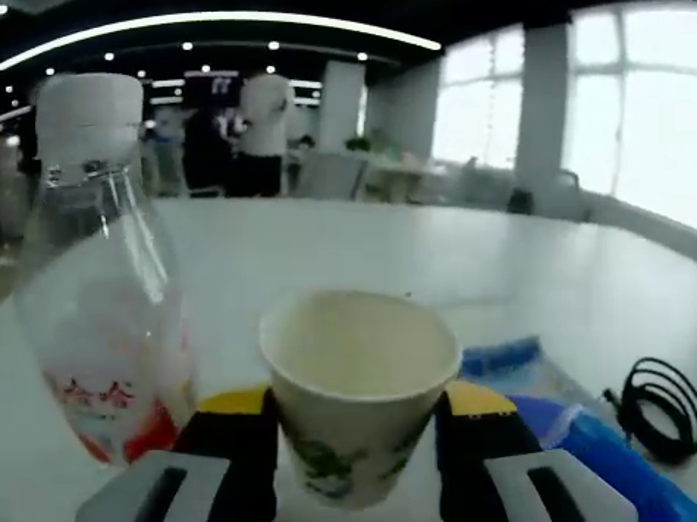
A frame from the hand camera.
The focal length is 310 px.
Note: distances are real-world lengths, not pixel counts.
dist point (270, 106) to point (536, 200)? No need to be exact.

The distance is about 188 centimeters.

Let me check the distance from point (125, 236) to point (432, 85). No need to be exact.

approx 512 centimeters

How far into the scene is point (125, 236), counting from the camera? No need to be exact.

6 centimeters from the camera.

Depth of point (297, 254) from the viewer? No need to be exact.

It's roughly 44 centimeters from the lens.

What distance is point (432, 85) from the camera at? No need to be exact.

The camera is 418 centimeters from point (432, 85).

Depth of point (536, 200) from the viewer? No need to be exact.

I'd say 120 centimeters.

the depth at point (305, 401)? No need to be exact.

It's about 8 centimeters away.

